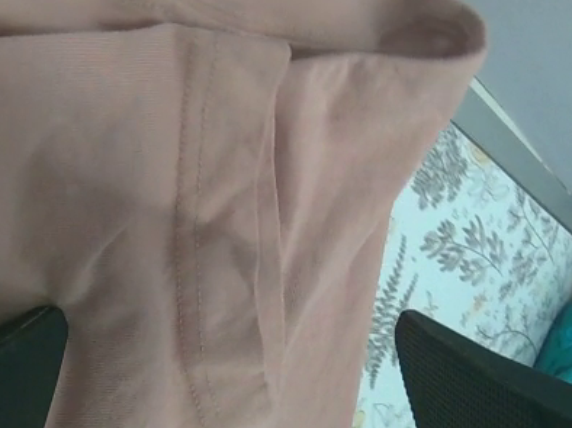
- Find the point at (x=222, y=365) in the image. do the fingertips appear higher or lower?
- Higher
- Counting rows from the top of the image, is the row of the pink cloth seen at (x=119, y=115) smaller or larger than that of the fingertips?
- Smaller
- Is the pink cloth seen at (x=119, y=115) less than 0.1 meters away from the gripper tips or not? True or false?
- True
